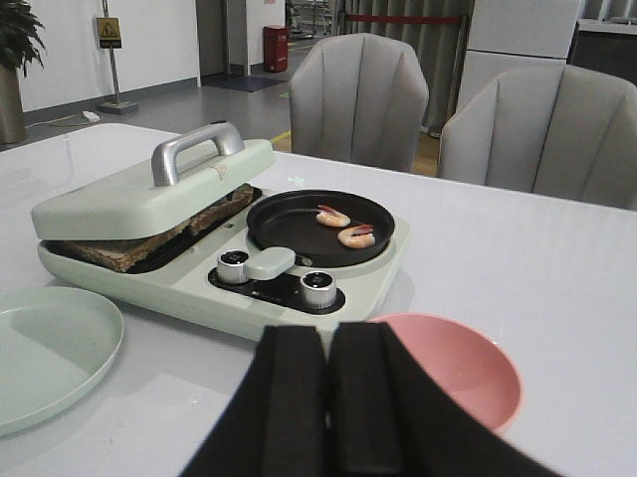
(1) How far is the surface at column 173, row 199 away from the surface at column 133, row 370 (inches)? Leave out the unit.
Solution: 6
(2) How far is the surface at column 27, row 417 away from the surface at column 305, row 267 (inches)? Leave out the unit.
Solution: 10
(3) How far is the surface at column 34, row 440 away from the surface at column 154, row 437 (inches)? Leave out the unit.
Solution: 3
